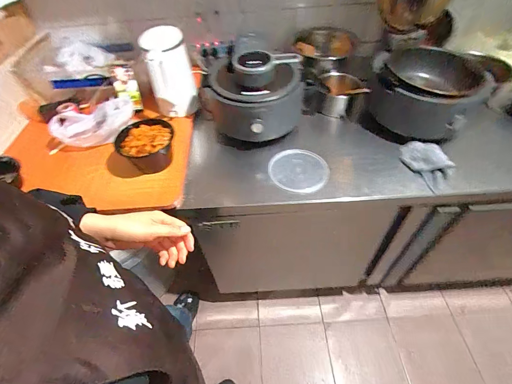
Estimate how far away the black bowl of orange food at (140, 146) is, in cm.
82.5
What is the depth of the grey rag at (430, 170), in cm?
79.0
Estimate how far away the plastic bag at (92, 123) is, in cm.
88.6
